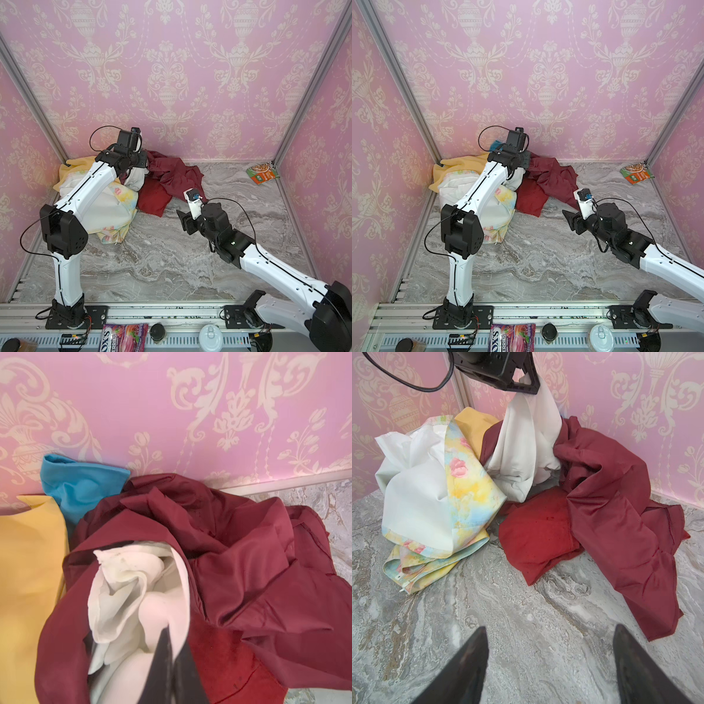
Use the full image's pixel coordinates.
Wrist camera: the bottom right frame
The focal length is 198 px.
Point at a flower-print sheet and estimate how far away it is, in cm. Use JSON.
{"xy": [467, 494], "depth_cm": 33.2}
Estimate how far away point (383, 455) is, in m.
0.58
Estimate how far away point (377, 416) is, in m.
0.54
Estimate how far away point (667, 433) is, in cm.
43.5
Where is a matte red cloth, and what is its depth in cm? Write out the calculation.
Pixel: (537, 534)
Edge pixels: (525, 502), (555, 565)
Size in the image = √((555 - 525)² + (565 - 502)²) = 70 px
True size ≈ 13.3 cm
Distance from the camera = focal length · true size / size in the image = 198 · 13.3 / 70 = 37.6 cm
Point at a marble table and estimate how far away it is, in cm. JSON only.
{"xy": [357, 626], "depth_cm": 31.2}
